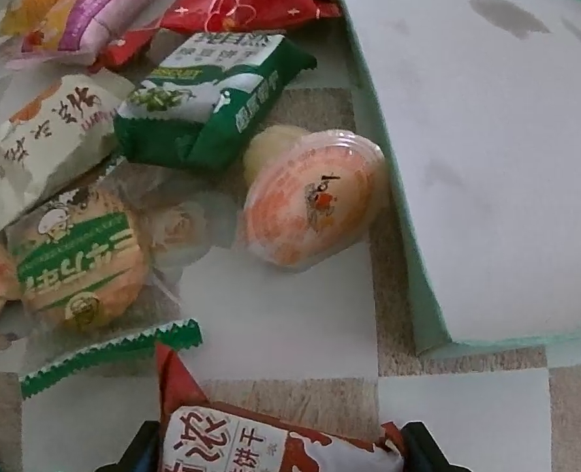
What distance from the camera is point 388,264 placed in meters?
0.137

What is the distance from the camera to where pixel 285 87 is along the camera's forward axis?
0.565ft

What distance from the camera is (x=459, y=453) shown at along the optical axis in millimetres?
109

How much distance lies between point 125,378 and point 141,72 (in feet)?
0.490

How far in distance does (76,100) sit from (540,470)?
236 mm

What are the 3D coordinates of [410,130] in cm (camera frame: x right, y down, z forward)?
(4.9, -4.5, 15.8)

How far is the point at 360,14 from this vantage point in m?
0.192

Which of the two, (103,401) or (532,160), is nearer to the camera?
(103,401)

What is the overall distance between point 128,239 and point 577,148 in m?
0.200

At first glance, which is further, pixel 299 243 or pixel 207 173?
pixel 207 173

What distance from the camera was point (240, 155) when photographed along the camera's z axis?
155mm

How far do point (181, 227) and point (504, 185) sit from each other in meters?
0.128

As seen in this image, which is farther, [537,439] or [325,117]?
[325,117]

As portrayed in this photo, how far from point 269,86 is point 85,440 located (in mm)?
149

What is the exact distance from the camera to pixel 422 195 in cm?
14.5

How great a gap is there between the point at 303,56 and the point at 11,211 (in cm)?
13.8

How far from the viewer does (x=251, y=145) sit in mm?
134

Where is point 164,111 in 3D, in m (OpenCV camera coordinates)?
(-0.041, -0.043, 0.127)

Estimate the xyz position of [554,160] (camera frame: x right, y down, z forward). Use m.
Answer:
(0.119, -0.041, 0.154)

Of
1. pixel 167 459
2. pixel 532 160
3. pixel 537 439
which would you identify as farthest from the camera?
pixel 532 160

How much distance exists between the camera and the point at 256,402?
0.119m

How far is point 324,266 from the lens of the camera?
137 mm

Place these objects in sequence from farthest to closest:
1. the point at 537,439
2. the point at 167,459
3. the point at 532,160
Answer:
the point at 532,160 → the point at 537,439 → the point at 167,459
